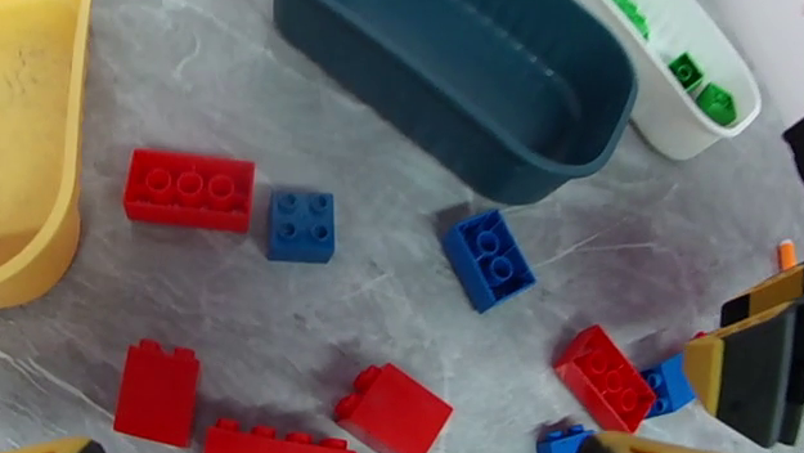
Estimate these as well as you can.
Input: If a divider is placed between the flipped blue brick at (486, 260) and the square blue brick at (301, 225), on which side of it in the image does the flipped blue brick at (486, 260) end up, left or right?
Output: right
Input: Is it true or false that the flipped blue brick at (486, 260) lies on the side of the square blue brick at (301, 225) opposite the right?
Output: false
